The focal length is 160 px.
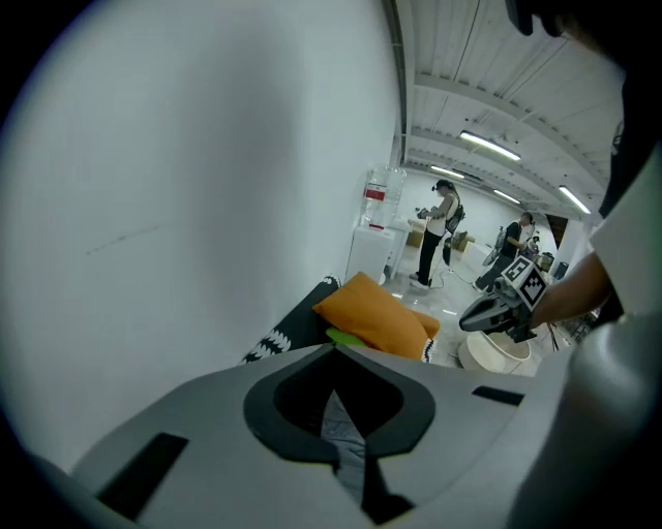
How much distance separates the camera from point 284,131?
0.872 feet

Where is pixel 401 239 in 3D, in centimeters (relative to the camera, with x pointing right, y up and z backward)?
(91.7, 33.6, -189.6)

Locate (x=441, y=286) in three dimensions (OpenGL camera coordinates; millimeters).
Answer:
(1821, -356, -2253)

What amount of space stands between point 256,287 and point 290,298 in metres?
0.18

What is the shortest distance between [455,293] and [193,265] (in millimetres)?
3069

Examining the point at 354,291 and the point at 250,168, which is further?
the point at 354,291

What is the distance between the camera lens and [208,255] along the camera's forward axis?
0.21 m

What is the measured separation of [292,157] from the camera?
31.6 cm

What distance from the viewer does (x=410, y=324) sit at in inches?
25.29

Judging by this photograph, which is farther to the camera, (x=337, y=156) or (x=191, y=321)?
(x=337, y=156)

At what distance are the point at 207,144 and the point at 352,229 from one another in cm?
91.4

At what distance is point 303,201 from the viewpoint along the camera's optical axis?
16.54 inches

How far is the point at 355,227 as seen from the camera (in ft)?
3.46

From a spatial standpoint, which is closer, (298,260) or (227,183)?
(227,183)

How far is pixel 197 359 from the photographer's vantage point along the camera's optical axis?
8.46 inches

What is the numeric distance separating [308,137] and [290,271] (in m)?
0.38

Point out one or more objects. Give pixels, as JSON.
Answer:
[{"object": "shorts", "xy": [336, 419]}]

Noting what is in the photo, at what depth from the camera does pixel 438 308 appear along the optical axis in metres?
1.78
